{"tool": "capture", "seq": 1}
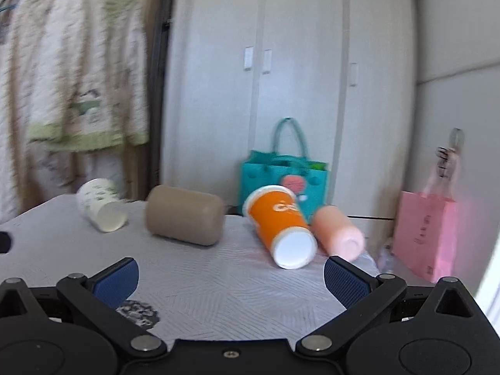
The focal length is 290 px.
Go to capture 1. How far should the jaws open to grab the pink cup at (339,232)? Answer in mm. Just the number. 62
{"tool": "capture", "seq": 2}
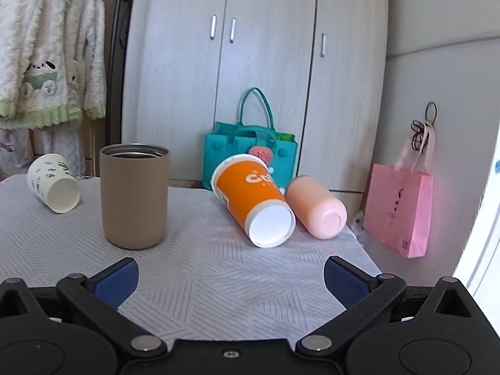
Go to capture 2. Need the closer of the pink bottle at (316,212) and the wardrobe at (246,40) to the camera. pink bottle
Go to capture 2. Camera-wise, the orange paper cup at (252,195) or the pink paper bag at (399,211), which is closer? orange paper cup
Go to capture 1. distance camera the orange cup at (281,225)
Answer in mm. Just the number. 380
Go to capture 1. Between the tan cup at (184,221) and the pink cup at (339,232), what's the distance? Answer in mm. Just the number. 220
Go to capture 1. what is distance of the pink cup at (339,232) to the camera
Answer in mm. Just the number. 388
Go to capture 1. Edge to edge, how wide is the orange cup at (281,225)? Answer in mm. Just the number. 71
